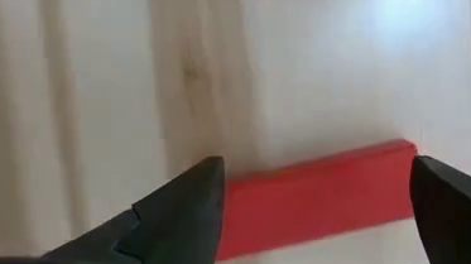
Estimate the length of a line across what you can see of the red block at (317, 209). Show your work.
True size ≈ 2.9 cm
Endpoints: (307, 162), (324, 237)
Apparent size = sqrt((324 - 307)^2 + (237 - 162)^2) = 77 px
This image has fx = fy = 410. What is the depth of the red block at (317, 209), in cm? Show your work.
Distance from the camera = focal length * true size / apparent size = 410 * 2.9 / 77 = 15.4 cm
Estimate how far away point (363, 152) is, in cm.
16.0
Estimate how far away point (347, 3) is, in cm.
15.8
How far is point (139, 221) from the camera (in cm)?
7.0
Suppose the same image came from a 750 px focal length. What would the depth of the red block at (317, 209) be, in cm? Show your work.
Distance from the camera = focal length * true size / apparent size = 750 * 2.9 / 77 = 28.2 cm
